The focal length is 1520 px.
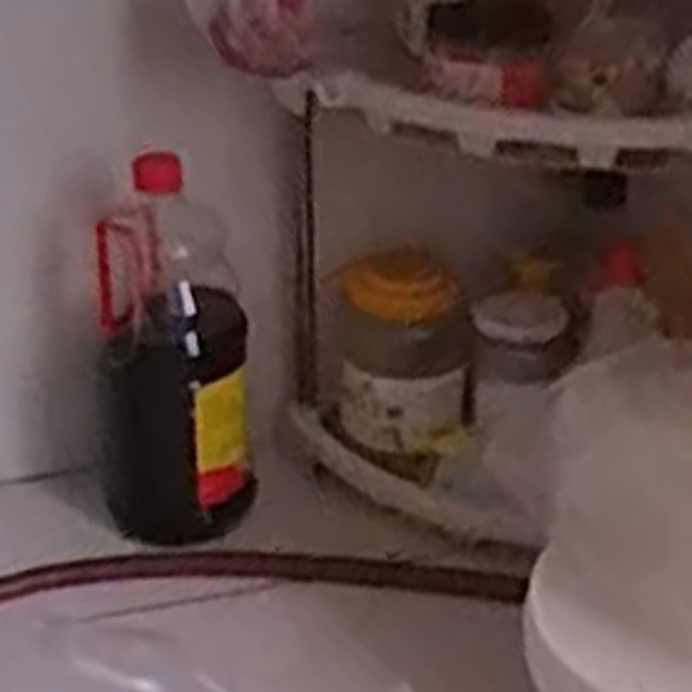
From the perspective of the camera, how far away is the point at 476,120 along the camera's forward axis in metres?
0.999

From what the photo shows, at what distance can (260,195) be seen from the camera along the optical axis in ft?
3.875

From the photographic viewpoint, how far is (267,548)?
1.137m

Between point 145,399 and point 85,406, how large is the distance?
4.30 inches

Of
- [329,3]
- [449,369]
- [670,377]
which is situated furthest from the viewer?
[449,369]

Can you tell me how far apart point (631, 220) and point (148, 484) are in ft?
1.407

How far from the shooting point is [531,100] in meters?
0.995

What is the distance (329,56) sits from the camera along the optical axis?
1.058m

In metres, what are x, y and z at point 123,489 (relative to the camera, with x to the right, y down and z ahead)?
(-0.181, 0.116, 1.241)

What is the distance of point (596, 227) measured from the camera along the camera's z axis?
111.3 centimetres

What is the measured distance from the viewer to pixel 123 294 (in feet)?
3.640

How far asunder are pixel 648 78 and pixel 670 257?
0.422 ft

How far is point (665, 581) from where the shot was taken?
0.804 m

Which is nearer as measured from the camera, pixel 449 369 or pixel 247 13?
pixel 247 13

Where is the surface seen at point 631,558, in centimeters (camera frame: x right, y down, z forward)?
(15.4, 11.5, 82.8)

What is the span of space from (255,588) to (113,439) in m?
0.223

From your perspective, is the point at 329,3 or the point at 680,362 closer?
the point at 680,362

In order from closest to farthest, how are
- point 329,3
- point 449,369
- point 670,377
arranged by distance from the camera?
point 670,377
point 329,3
point 449,369

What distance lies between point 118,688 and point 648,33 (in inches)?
20.45

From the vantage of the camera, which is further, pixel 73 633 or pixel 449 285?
pixel 449 285

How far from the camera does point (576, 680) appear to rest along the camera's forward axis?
32.87 inches

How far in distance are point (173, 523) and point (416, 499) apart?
0.670 ft

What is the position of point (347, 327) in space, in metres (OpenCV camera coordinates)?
(0.001, -0.014, 1.132)
